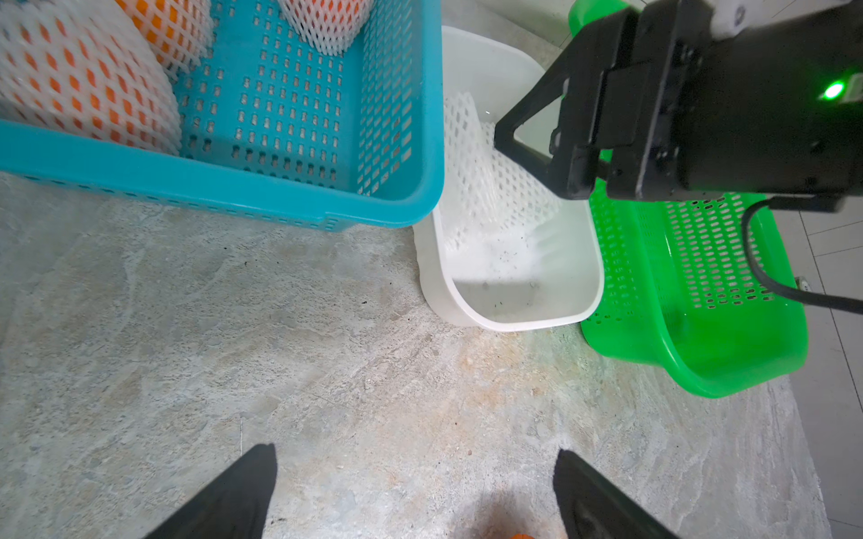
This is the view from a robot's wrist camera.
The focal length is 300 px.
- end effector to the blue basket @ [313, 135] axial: 21.5 cm
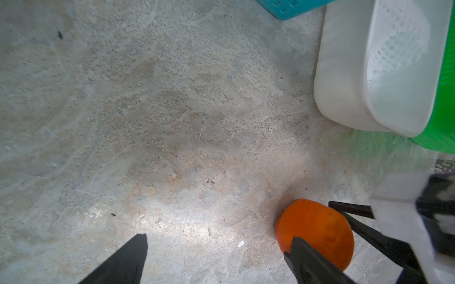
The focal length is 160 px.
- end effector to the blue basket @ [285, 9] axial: 13.6 cm
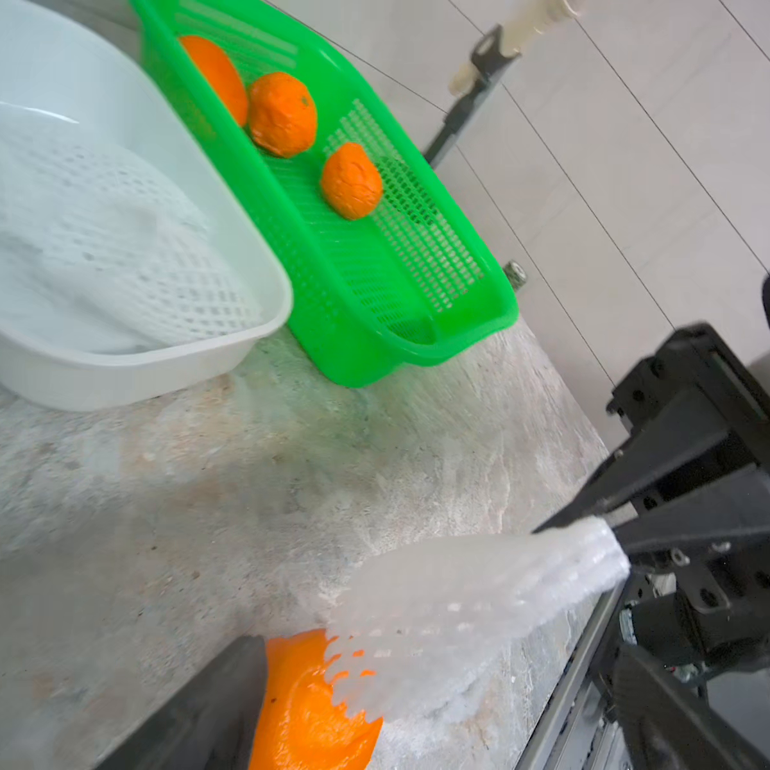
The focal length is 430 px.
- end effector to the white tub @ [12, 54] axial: 27.8 cm
